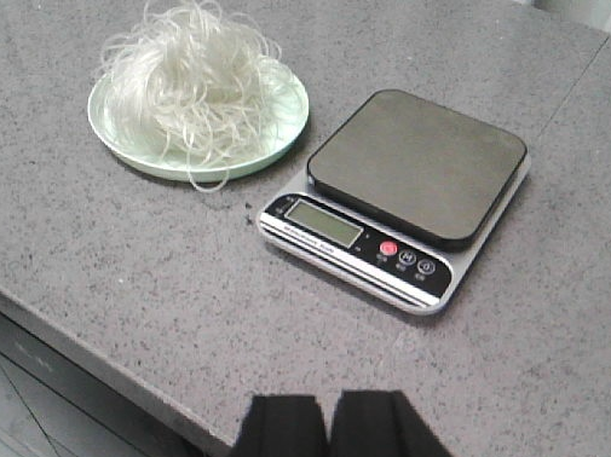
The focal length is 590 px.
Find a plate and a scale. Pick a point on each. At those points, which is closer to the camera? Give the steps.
Plate: pixel (278, 136), depth ≈ 49.0 cm
Scale: pixel (395, 206), depth ≈ 41.9 cm
Comparison: 41.9 < 49.0
Closer: scale
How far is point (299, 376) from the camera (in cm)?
36.7
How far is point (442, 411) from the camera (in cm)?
35.9
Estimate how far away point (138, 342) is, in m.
0.374
